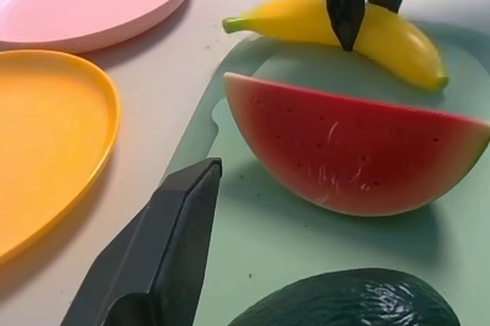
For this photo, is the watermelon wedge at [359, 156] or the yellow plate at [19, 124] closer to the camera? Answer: watermelon wedge
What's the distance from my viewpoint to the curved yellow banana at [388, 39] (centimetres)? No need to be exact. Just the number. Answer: 34
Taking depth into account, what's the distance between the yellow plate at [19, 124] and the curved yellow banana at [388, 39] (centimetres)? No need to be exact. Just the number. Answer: 26
